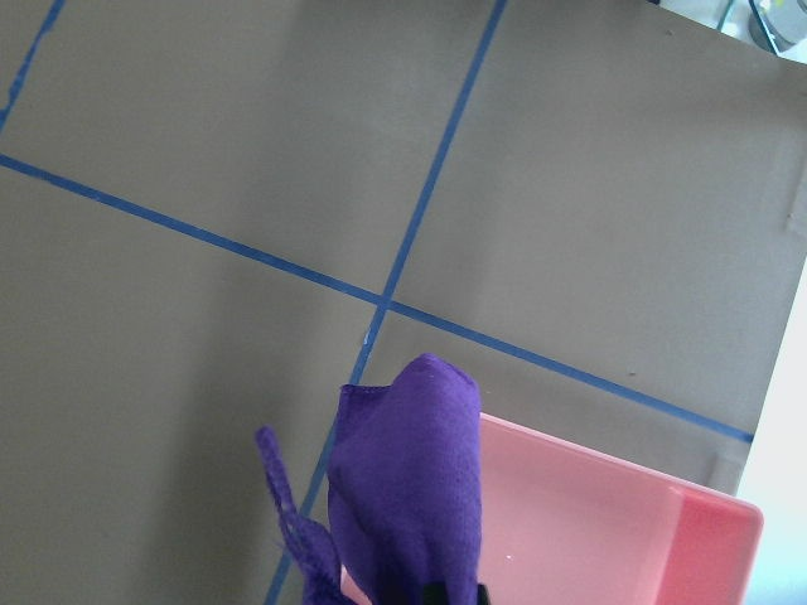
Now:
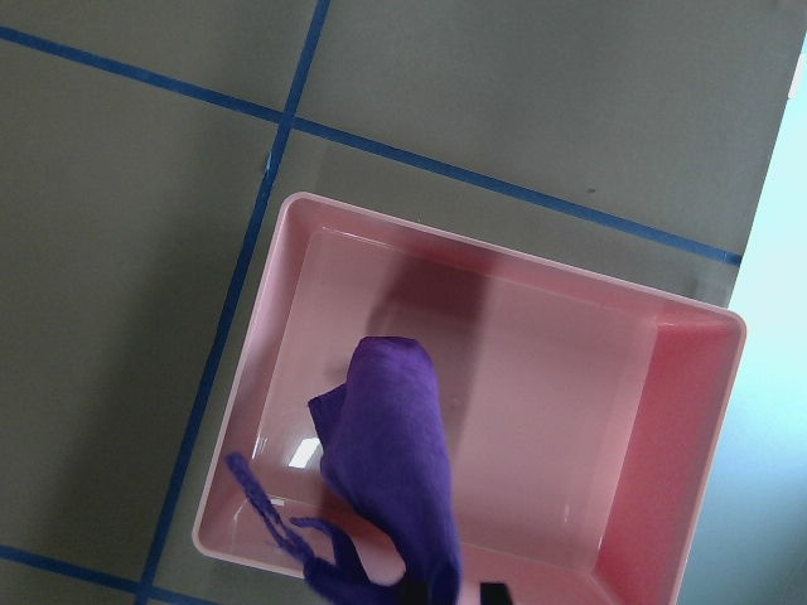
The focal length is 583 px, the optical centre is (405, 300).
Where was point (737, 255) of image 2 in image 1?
[749, 434]
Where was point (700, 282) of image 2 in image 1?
[719, 457]
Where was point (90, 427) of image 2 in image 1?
[194, 565]
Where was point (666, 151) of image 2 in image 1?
[694, 345]
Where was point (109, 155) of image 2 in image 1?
[231, 324]
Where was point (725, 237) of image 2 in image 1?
[740, 418]
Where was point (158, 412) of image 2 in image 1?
[255, 553]
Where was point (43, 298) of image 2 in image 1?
[163, 446]
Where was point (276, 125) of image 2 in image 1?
[375, 306]
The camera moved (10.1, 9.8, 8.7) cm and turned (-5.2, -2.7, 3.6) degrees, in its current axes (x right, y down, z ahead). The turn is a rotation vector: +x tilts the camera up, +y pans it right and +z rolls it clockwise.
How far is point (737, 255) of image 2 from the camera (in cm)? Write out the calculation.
In image 1: (749, 434)
Lens distortion: small
Without the rotation = (749, 434) rotated by (5.2, 2.7, -3.6) degrees = (788, 360)
Parallax in y = 360 − 255 = 105 px
Pixels from centre = 360 − 300 = 60 px
Depth = (focal length × move down − pixels from centre × move ahead) ÷ parallax = (583 × 9.8 − 60 × 8.7) ÷ 105 = (5713.4 − 522) ÷ 105 = 5191.4 ÷ 105 = 49.4 cm
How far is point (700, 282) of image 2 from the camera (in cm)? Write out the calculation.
In image 1: (719, 457)
Lens distortion: small
Without the rotation = (719, 457) rotated by (5.2, 2.7, -3.6) degrees = (757, 384)
Parallax in y = 384 − 282 = 102 px
Pixels from centre = 384 − 300 = 84 px
Depth = (focal length × move down − pixels from centre × move ahead) ÷ parallax = (583 × 9.8 − 84 × 8.7) ÷ 102 = (5713.4 − 730.8) ÷ 102 = 4982.6 ÷ 102 = 48.8 cm
